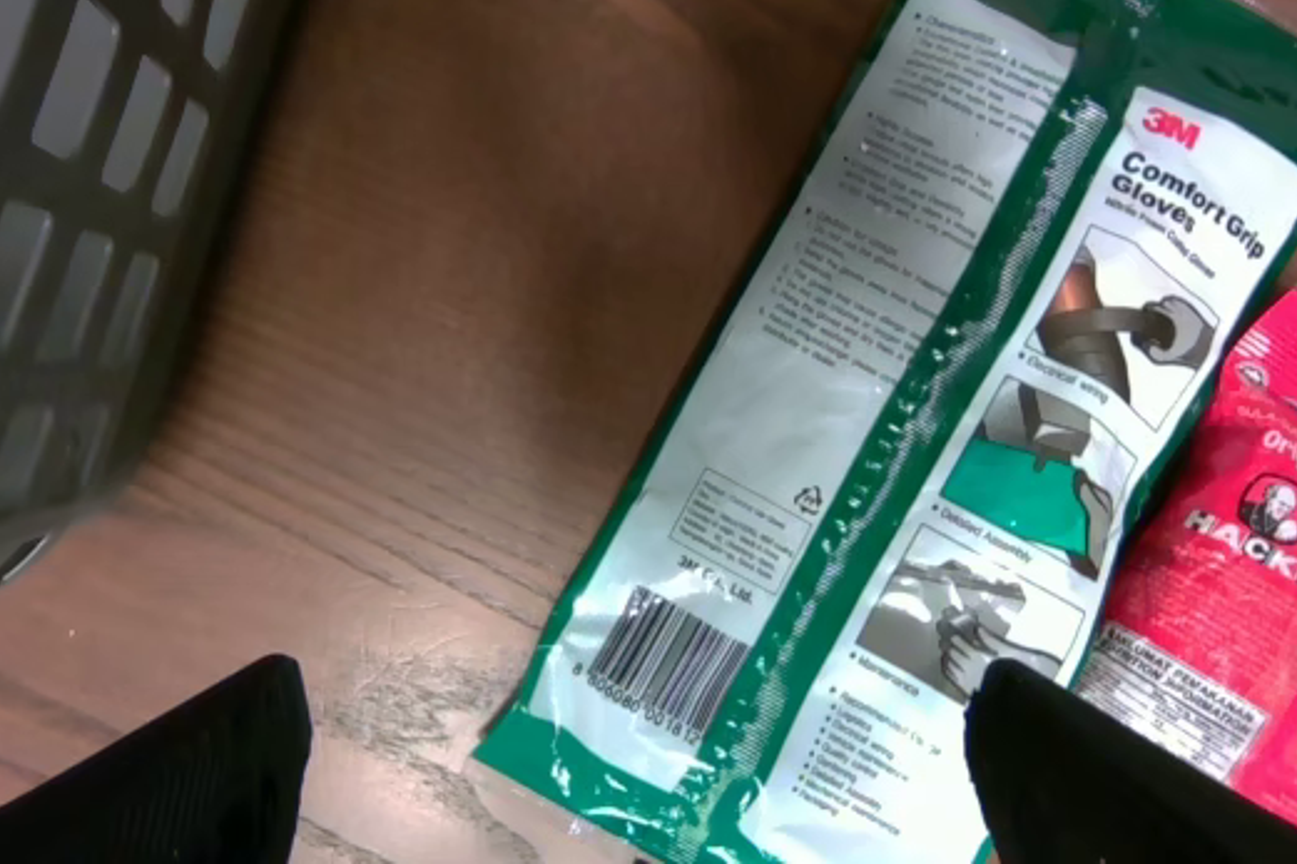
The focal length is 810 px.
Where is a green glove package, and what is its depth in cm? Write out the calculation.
Pixel: (1089, 140)
Endpoints: (730, 309), (1126, 529)
Apparent size = sqrt((1126 - 730)**2 + (529 - 309)**2) = 453 px
Real size ~ 12.6 cm
Distance = focal length * real size / apparent size = 810 * 12.6 / 453 = 22.5 cm
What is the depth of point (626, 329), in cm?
23.5
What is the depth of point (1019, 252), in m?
0.22
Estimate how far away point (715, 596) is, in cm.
22.3
